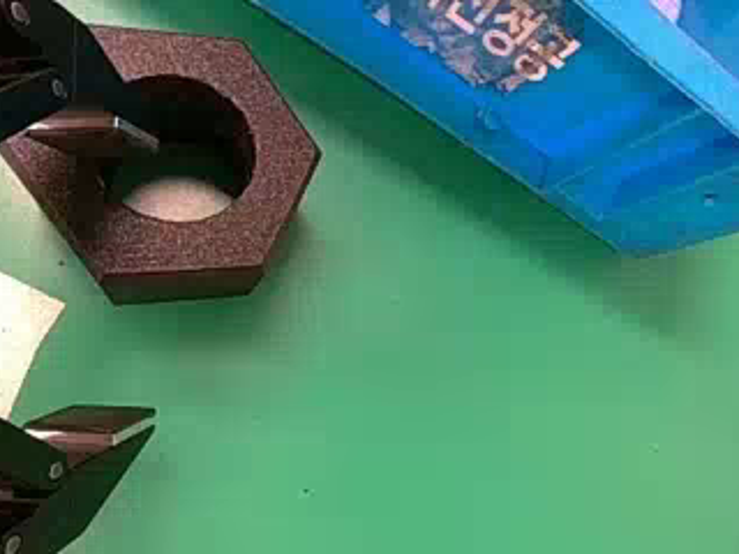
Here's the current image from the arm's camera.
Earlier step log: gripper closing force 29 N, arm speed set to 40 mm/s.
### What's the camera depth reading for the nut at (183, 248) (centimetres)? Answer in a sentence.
From the viewpoint of this photo, the nut at (183, 248) is 15.7 centimetres away.

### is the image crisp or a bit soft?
a bit soft, low detail

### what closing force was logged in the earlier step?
The logged closing force was 29 N.

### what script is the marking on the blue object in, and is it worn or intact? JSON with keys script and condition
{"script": "Korean", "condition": "worn"}

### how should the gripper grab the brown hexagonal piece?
across two opposite flat sides

